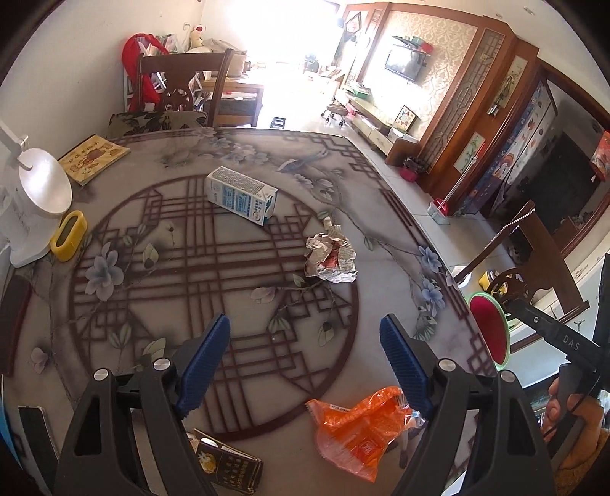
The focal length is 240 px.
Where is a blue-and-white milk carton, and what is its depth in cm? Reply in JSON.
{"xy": [241, 195], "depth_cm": 32.9}
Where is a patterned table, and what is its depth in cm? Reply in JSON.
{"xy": [236, 267], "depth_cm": 30.6}
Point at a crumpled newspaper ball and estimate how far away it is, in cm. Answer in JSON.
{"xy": [329, 255], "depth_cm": 29.6}
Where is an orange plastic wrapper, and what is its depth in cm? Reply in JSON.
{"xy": [361, 431], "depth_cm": 18.4}
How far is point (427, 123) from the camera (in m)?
2.179
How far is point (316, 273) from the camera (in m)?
0.314
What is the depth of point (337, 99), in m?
3.214
